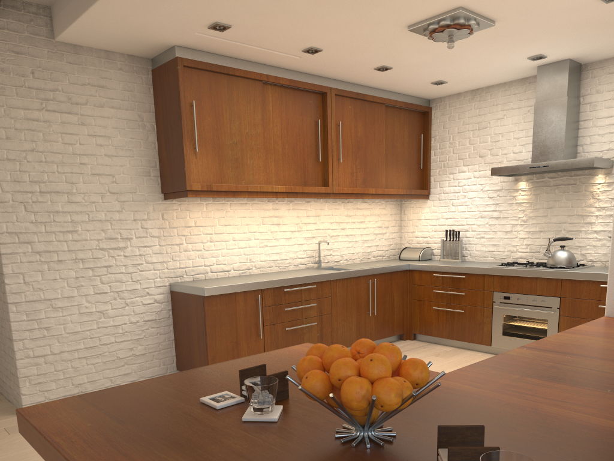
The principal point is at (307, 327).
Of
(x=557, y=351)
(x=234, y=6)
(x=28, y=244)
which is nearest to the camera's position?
(x=557, y=351)

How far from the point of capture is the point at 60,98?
3995 mm

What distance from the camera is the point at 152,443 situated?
1240mm

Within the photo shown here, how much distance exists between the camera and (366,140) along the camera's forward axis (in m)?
5.63

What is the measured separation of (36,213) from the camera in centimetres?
399

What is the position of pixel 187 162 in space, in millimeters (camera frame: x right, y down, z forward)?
(-971, -1345, 4263)

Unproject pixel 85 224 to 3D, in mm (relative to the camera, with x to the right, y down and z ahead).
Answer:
(-1795, -840, 4235)

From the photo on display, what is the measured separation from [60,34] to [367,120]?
3.03m

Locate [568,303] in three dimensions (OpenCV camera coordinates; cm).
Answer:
(241, -23, 481)

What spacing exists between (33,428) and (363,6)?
3.36 metres

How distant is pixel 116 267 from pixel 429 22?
10.1 feet

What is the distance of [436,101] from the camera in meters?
6.19

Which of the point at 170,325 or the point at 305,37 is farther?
the point at 170,325

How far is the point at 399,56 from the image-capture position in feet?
15.0

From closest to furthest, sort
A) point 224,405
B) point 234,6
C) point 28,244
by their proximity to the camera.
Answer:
point 224,405, point 234,6, point 28,244

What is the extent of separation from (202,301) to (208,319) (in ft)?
0.52

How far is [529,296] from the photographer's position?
5079mm

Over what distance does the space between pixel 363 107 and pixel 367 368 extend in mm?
5066

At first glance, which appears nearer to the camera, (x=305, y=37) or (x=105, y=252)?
(x=305, y=37)

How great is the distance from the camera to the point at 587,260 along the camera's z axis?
5.19 metres

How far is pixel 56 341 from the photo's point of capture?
13.8ft

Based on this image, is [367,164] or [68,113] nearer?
[68,113]

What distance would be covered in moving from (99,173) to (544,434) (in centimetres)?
406
